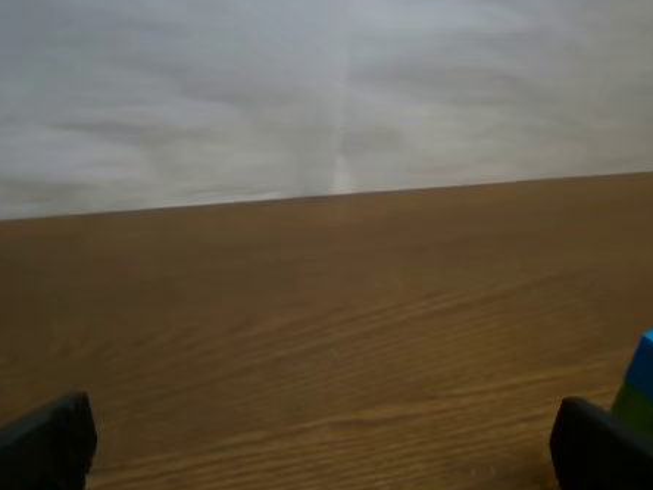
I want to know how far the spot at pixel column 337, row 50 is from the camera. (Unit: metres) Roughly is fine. Estimated at 0.60 m.
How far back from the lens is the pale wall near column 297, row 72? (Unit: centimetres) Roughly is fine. Close to 60 cm.
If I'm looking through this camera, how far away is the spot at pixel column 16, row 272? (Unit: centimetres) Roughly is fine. Depth: 46 cm.
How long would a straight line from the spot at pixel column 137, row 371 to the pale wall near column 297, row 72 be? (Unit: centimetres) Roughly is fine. Estimated: 41 cm.
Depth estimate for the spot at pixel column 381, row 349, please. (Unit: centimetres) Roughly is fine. 40 cm from the camera.
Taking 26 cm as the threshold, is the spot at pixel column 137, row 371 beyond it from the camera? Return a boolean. True
